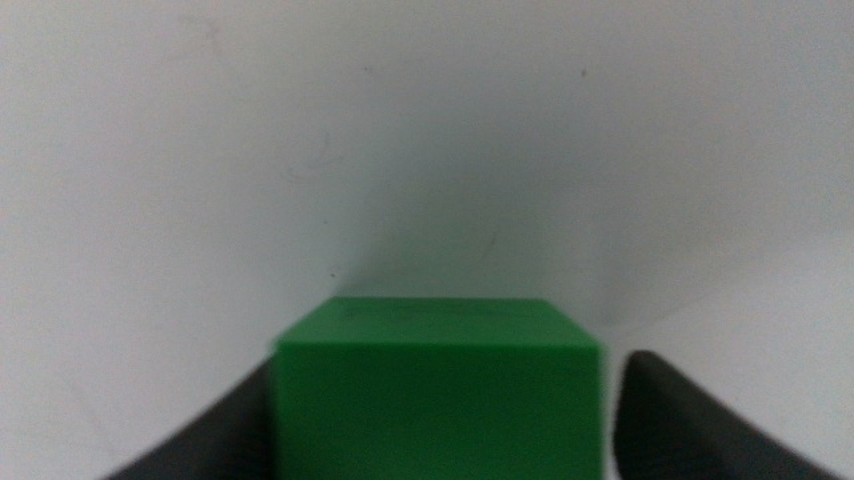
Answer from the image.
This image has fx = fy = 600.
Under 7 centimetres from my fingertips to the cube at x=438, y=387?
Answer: Yes
